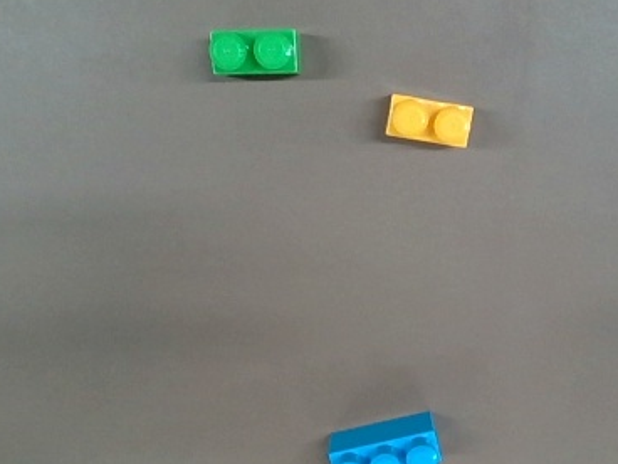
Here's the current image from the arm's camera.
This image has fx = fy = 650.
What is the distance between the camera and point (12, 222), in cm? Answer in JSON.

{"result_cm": 56.7}

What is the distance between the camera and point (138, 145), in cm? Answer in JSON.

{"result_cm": 54.6}

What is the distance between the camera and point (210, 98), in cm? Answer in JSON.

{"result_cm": 53.4}

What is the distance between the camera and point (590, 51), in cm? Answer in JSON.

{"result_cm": 50.2}

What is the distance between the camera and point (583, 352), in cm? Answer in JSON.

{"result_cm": 55.0}

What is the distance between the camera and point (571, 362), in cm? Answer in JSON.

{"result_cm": 55.3}

